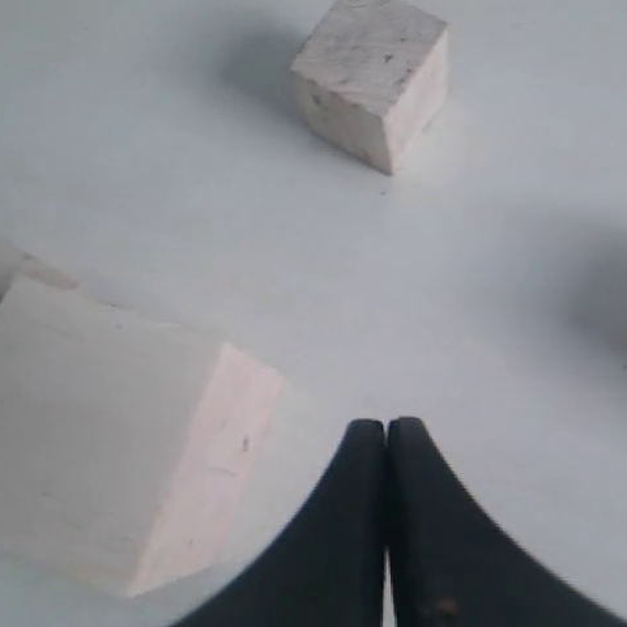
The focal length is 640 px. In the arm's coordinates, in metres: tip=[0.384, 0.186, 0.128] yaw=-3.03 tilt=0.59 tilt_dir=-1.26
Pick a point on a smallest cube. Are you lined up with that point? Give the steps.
Smallest cube: pixel (370, 71)
Going straight down, the gripper lands at: (420, 447)
Gap right in the image ≈ -0.019 m
Gap up in the image ≈ 0.150 m
Image right, in the arm's axes = (cos(yaw), sin(yaw)) = (cos(-3.03), sin(-3.03)) = (-0.994, -0.111)
Image up, in the arm's axes = (-sin(yaw), cos(yaw)) = (0.111, -0.994)
Move = gap right · image right + gap up · image up = -0.019 · (-0.994, -0.111) + 0.150 · (0.111, -0.994) = (0.036, -0.147) m
Target = tip + move = (0.384, 0.186) + (0.036, -0.147) = (0.420, 0.039) m
Distance to move = √(0.036² + (-0.147)²) = 0.151 m
Lined up (within 0.02 m)? 0.151 ≥ 0.02, so no
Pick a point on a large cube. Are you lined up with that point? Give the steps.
Large cube: pixel (114, 423)
Going straight down, the gripper lands at: (420, 447)
Gap right in the image ≈ -0.093 m
Gap up in the image ≈ 0.007 m
Image right, in the arm's axes = (cos(yaw), sin(yaw)) = (cos(-3.03), sin(-3.03)) = (-0.994, -0.111)
Image up, in the arm's axes = (-sin(yaw), cos(yaw)) = (0.111, -0.994)
Move = gap right · image right + gap up · image up = -0.093 · (-0.994, -0.111) + 0.007 · (0.111, -0.994) = (0.093, 0.003) m
Target = tip + move = (0.384, 0.186) + (0.093, 0.003) = (0.477, 0.189) m
Distance to move = √(0.093² + 0.003²) = 0.093 m
Lined up (within 0.02 m)? 0.093 ≥ 0.02, so no
